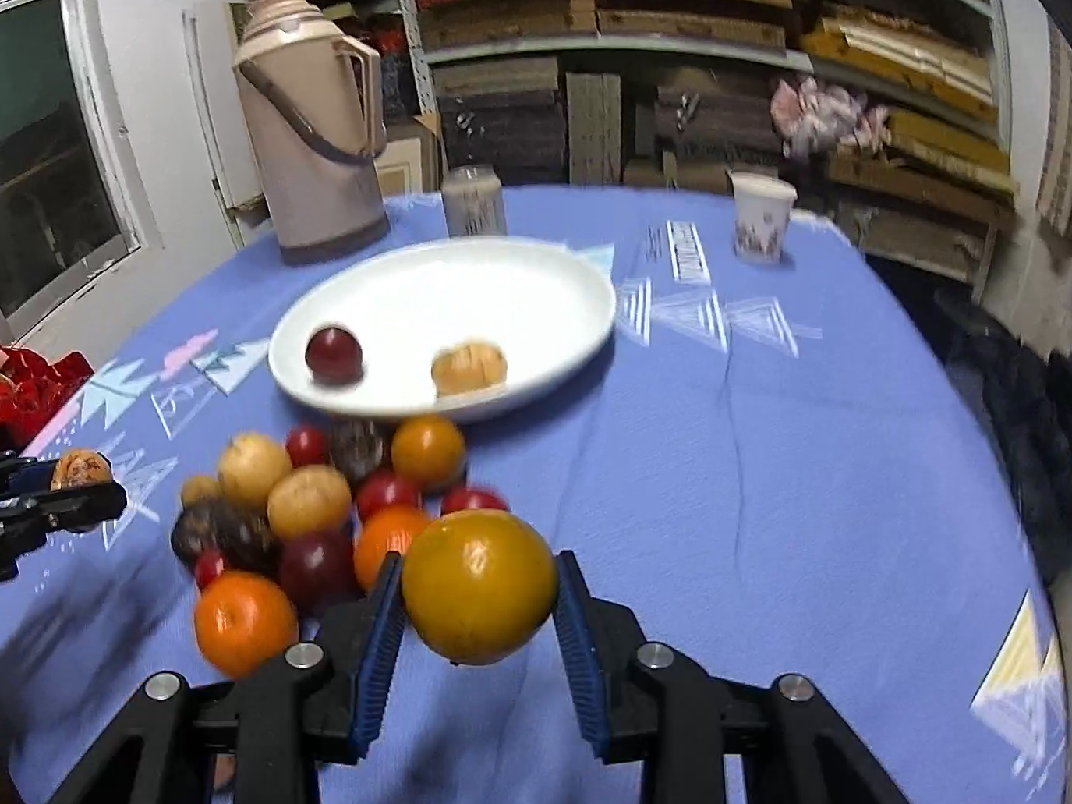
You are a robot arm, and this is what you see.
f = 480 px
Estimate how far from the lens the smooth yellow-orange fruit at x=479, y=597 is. Around 9.6 cm.
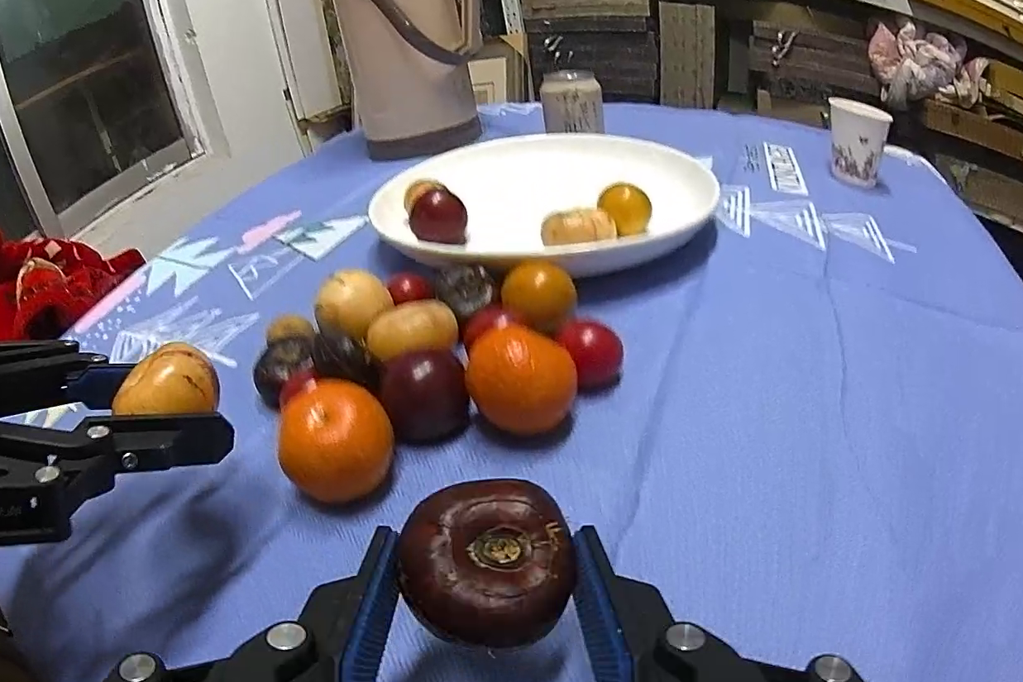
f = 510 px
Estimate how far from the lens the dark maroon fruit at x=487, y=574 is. Around 10.5 cm.
